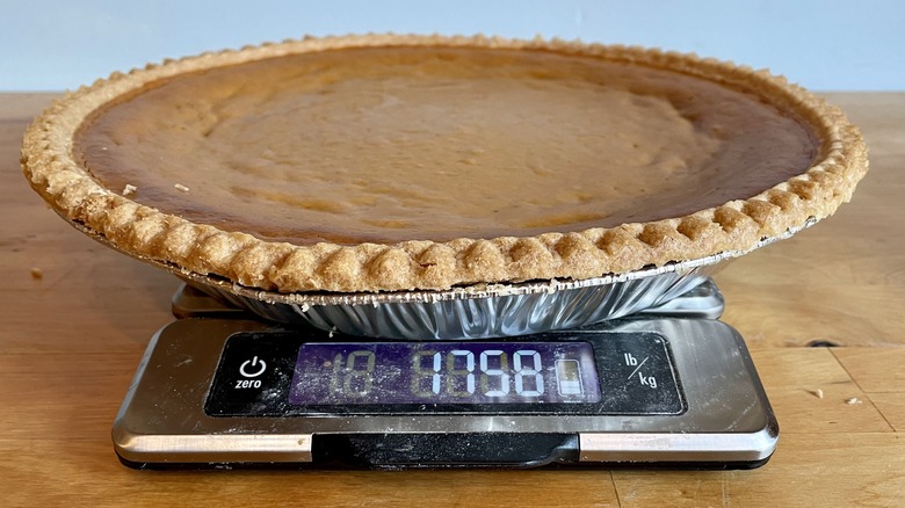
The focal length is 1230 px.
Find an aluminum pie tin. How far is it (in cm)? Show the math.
Location: (470, 299)
Opposite edges: (81, 230), (812, 224)
Size in pixels = sqrt((812 - 81)**2 + (230 - 224)**2) = 731 px
Physical size ~ 24.7 cm
Depth = focal length * physical size / size in pixels = 1230 * 24.7 / 731 = 41.6 cm
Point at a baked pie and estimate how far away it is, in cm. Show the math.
Location: (440, 162)
Opposite edges: (22, 162), (863, 157)
Size in pixels = sqrt((863 - 22)**2 + (162 - 157)**2) = 841 px
Physical size ~ 33.3 cm
Depth = focal length * physical size / size in pixels = 1230 * 33.3 / 841 = 48.7 cm
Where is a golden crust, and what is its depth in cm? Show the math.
Location: (440, 255)
Opposite edges: (45, 197), (852, 191)
Size in pixels = sqrt((852 - 45)**2 + (197 - 191)**2) = 807 px
Physical size ~ 26.1 cm
Depth = focal length * physical size / size in pixels = 1230 * 26.1 / 807 = 39.8 cm
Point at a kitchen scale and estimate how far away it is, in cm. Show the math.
Location: (447, 396)
Opposite edges: (127, 396), (762, 396)
Size in pixels = 762 - 127 = 635 px
Physical size ~ 21.4 cm
Depth = focal length * physical size / size in pixels = 1230 * 21.4 / 635 = 41.5 cm
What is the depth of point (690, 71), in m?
0.610
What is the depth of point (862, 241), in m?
0.572
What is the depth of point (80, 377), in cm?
46.1
